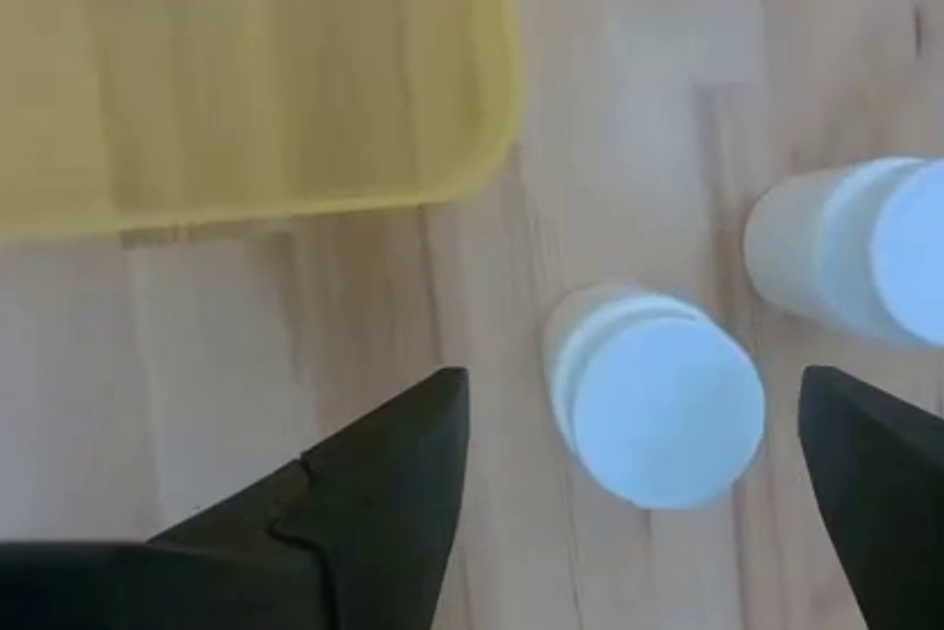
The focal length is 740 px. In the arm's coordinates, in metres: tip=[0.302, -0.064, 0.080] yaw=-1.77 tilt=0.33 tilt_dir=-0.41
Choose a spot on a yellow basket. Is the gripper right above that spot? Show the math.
Yellow basket: pixel (167, 37)
Spot straight below the gripper: (618, 369)
Error right in the picture: about -0.108 m
Error up in the picture: about 0.075 m
Picture right, in the arm's axes = (cos(yaw), sin(yaw)) = (cos(-1.77), sin(-1.77)) = (-0.198, -0.980)
Picture up, in the arm's axes = (-sin(yaw), cos(yaw)) = (0.980, -0.198)
Move = error right * picture right + error up * picture up = -0.108 * (-0.198, -0.980) + 0.075 * (0.980, -0.198) = (0.095, 0.091) m
Target = tip + move = (0.302, -0.064) + (0.095, 0.091) = (0.397, 0.027) m
Length of the move = sqrt(0.095^2 + 0.091^2) = 0.132 m
Lined up (within 0.02 m)? 0.132 >= 0.02, so no
